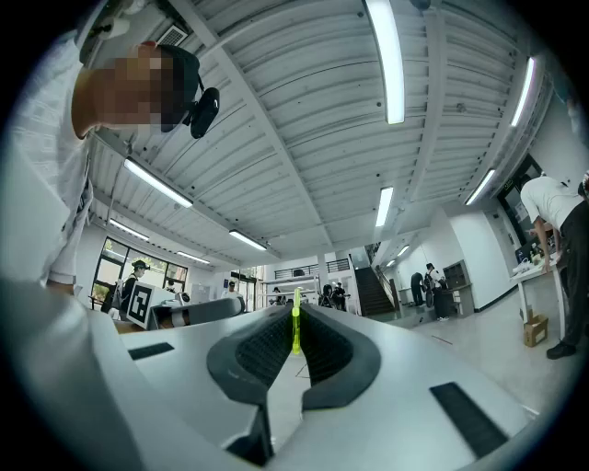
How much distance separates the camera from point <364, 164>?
About 1965 millimetres.

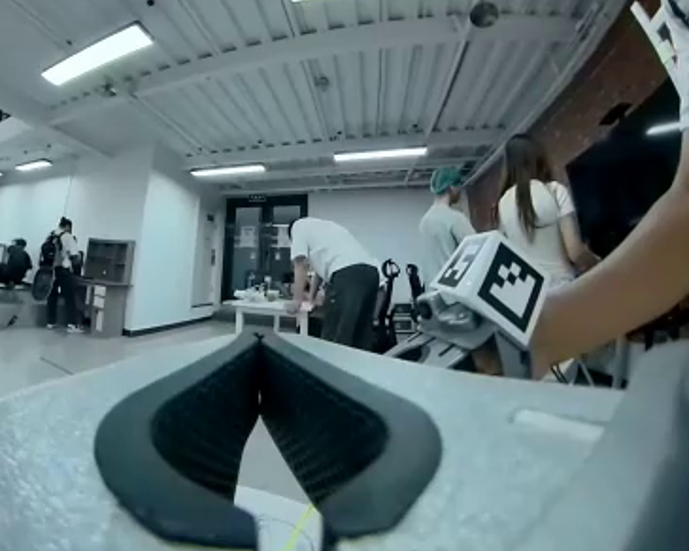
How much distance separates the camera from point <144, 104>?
About 2277 millimetres.

